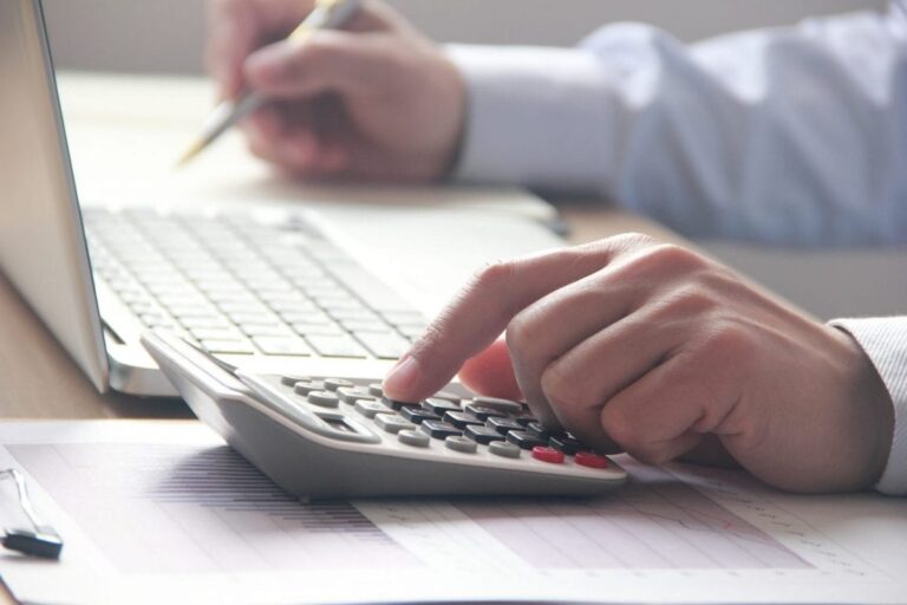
is the calculator behind the keyboard key at (337, 345) depth-wise
A) Yes
B) No
B
Which has more distance from the camera: the laptop keyboard or point (749, 222)?
A) point (749, 222)
B) the laptop keyboard
A
Point (732, 388) or point (726, 125), farther from camera?
A) point (732, 388)
B) point (726, 125)
B
how far apart the keyboard key at (337, 345) and the laptop keyboard at (247, 286)
A) 0.08 m
B) 0.04 m
A
How far away from the viewer does point (25, 493) sit?
A) 2.77 m
B) 1.35 m
C) 0.65 m
C
how far is the calculator at (379, 434) from point (726, 125) in real life
A) 1.01 m
B) 0.65 m
B
Checking: how far is point (732, 388) from point (25, 493)?
A) 0.24 m
B) 0.76 m
C) 0.51 m
D) 0.35 m
A
